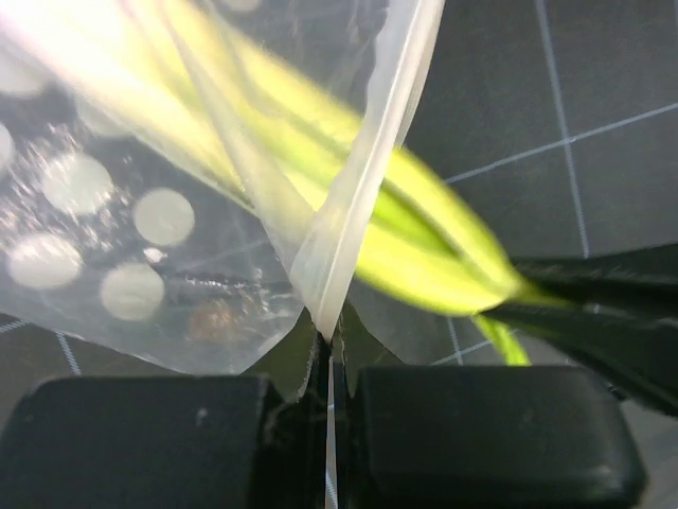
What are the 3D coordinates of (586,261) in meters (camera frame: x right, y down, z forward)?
(0.085, 0.002, 0.142)

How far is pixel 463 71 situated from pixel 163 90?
0.550 ft

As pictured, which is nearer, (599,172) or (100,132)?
(100,132)

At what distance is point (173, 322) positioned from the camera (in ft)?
0.731

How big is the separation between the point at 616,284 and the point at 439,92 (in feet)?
0.514

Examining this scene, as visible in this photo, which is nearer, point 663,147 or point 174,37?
point 174,37

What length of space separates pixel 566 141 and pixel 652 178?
0.247 ft

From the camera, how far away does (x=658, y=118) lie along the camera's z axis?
28.0 cm

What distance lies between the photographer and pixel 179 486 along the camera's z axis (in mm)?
29

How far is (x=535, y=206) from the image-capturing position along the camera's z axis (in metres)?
0.267

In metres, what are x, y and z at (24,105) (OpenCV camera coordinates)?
(-0.150, -0.072, 0.196)

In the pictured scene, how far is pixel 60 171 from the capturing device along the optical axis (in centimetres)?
20.4

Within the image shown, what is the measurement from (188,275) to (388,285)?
12.0 cm

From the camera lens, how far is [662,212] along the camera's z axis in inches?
11.43

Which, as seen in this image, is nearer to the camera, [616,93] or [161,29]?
[161,29]

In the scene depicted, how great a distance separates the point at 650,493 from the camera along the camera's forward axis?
0.098ft

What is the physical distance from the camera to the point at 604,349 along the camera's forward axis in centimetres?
12.8

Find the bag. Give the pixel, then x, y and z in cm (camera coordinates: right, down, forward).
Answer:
(106,245), at (-12.0, -0.6, 21.2)

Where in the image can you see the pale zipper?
(372,160)
